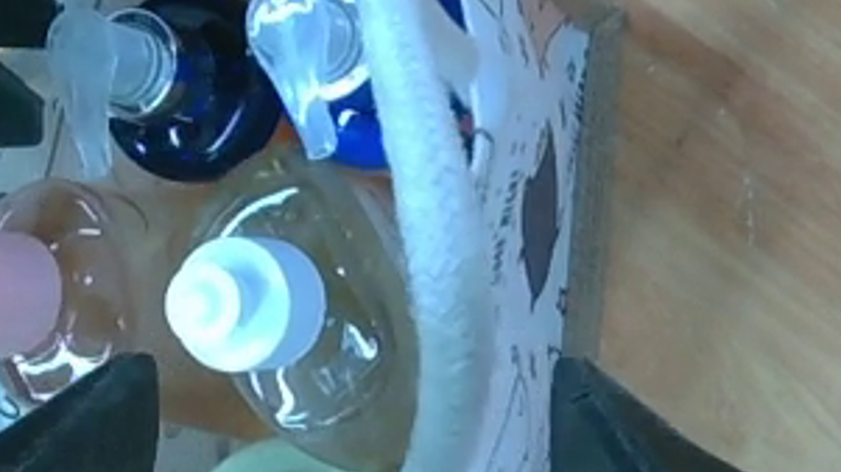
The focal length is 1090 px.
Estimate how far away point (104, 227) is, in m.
0.283
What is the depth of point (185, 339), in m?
0.235
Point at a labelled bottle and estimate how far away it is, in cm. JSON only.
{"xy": [289, 303], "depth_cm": 23.8}
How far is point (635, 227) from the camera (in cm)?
38.8
